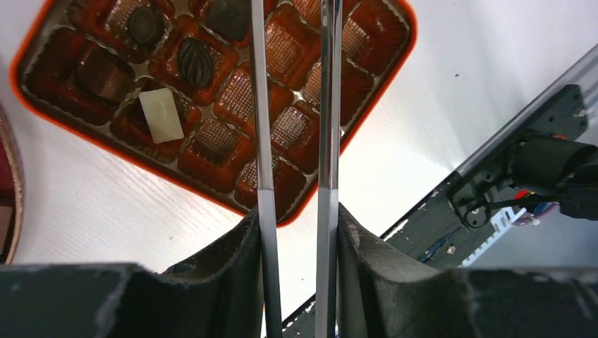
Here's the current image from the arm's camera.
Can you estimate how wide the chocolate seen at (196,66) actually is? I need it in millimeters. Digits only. 23
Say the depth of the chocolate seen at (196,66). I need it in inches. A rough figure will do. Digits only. 8
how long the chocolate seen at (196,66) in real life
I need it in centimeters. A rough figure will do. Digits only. 3
